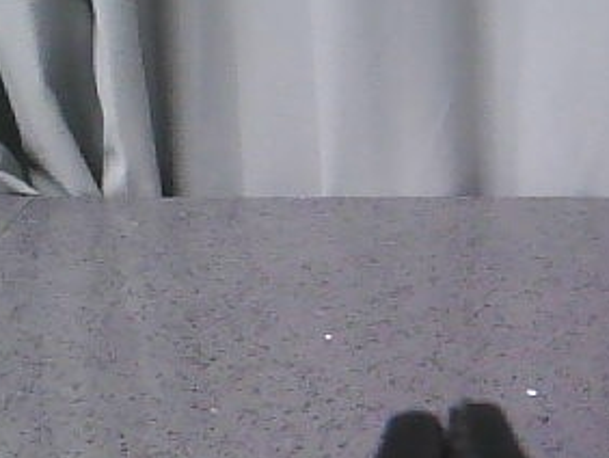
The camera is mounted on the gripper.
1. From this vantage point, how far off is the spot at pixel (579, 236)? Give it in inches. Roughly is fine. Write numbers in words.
twenty-six inches
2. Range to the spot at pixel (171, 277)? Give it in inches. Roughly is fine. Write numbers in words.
twenty-six inches
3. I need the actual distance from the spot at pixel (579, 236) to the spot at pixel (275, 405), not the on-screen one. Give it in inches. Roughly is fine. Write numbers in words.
ten inches
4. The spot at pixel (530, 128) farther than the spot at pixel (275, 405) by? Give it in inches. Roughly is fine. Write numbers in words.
eight inches
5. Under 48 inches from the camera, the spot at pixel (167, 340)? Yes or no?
yes
